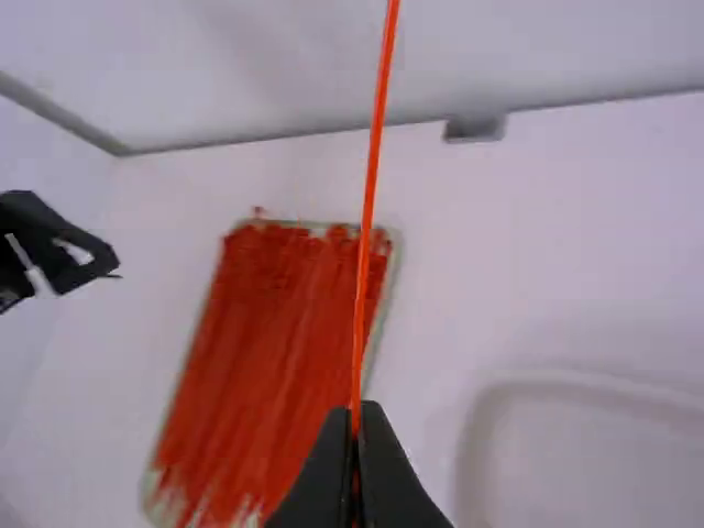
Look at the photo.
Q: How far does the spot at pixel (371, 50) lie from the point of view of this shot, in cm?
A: The spot at pixel (371, 50) sits about 44 centimeters away.
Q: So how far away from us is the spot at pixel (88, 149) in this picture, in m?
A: Approximately 0.83 meters.
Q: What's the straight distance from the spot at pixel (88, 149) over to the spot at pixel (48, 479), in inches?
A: Approximately 23 inches.
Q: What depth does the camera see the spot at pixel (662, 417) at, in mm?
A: It's roughly 282 millimeters from the lens.
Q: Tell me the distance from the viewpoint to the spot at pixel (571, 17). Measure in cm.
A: Depth: 34 centimeters.
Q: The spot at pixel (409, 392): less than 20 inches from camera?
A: yes
